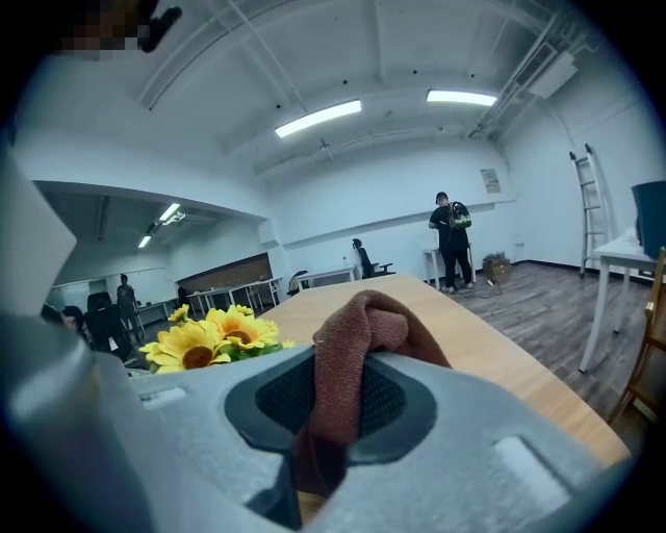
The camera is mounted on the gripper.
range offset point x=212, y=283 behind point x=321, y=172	1.1 metres.
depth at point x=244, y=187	2.6 metres.
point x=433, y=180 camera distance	2.7 metres.
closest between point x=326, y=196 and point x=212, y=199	Point x=212, y=199.
